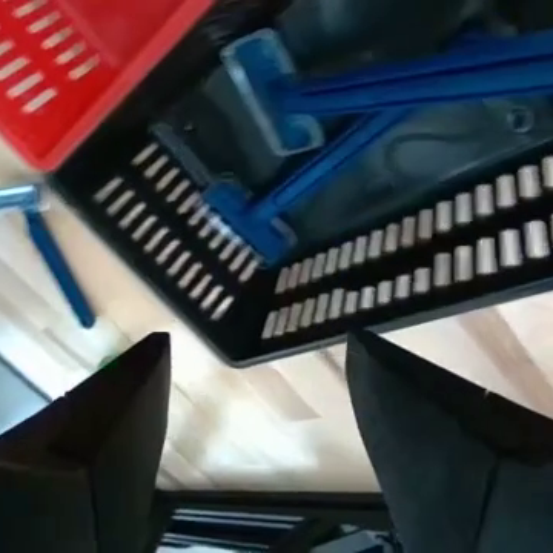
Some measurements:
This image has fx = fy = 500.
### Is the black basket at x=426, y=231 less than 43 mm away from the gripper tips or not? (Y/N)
N

